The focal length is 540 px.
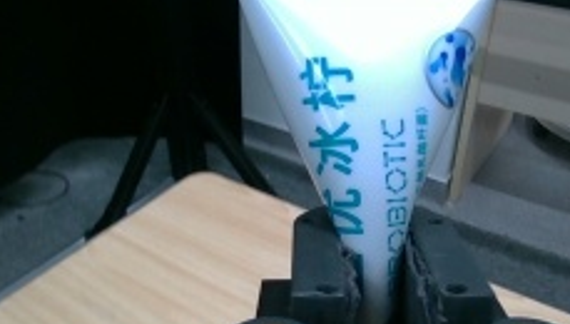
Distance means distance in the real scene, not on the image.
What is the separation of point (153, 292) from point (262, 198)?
0.167 metres

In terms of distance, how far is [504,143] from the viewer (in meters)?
1.901

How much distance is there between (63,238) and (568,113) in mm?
1374

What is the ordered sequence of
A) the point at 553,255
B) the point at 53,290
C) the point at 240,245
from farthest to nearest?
the point at 553,255, the point at 240,245, the point at 53,290

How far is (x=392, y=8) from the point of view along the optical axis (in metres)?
0.081

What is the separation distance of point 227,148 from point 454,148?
64.7 cm

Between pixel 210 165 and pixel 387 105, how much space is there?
1.742m

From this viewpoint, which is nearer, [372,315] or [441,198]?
[372,315]

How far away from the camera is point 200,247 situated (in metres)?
0.517

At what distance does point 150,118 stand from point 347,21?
1537 millimetres

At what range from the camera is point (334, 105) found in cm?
8.3

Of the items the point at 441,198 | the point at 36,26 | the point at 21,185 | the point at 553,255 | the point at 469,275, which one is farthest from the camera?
the point at 21,185

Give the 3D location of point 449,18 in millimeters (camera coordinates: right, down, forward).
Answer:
(25, -21, 81)

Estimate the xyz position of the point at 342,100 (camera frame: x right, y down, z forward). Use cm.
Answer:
(0.9, -0.9, 8.3)

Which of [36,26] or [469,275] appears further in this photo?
[36,26]

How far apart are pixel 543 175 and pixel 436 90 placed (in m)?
1.834

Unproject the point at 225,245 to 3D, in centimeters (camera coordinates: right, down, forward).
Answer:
(-5.6, 8.1, 51.9)

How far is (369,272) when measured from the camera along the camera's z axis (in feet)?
0.293

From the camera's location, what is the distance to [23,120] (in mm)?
1569

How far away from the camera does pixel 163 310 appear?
0.449 meters

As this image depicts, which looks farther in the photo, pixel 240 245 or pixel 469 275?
pixel 240 245

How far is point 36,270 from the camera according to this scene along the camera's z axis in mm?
1415

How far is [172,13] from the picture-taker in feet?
4.704
